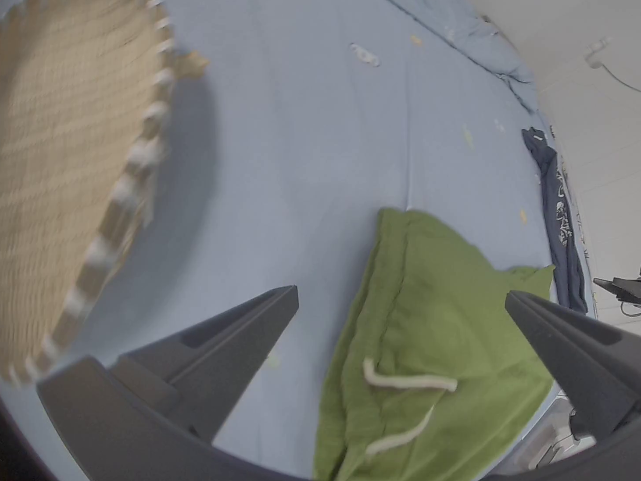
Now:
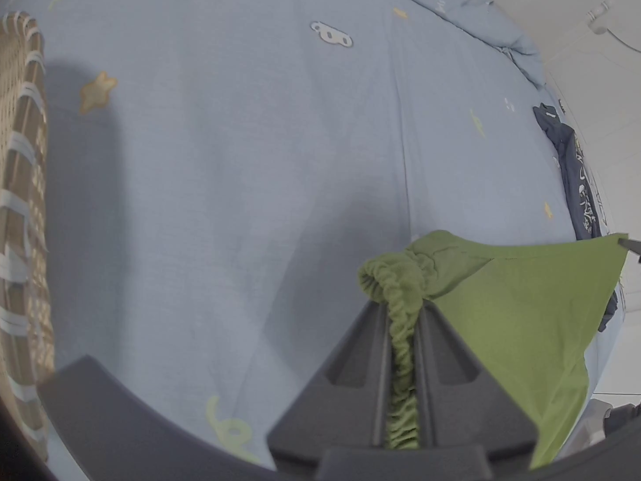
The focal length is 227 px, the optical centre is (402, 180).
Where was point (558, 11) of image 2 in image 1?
[560, 43]
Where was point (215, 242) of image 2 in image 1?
[284, 186]
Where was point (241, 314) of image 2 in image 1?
[296, 235]
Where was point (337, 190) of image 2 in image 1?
[365, 167]
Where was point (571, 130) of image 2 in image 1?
[554, 152]
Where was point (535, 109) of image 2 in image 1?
[524, 131]
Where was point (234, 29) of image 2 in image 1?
[296, 40]
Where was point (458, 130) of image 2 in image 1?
[453, 140]
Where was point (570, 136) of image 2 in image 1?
[552, 158]
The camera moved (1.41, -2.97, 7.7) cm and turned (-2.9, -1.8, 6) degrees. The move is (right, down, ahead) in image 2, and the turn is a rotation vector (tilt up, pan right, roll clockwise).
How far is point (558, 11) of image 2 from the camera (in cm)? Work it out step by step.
In image 1: (560, 43)
Lens distortion: too large to triangulate
Estimated depth ≈ 104.7 cm
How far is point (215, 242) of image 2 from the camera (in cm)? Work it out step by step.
In image 1: (284, 186)
Lens distortion: too large to triangulate
Estimated depth ≈ 10.4 cm
